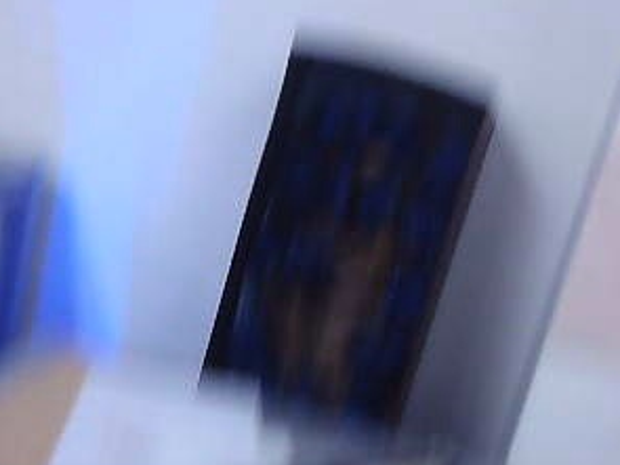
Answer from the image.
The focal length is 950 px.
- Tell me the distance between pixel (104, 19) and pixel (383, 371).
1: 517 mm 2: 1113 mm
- 1
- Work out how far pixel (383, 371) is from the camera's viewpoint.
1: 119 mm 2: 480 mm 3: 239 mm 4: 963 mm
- 4
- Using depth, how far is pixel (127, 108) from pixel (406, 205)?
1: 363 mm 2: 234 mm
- 1
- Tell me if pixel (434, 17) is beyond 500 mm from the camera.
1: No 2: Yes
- 2
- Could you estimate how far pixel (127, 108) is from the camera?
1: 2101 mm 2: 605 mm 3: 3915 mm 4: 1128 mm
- 4
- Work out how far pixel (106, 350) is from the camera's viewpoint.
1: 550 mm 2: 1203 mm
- 2
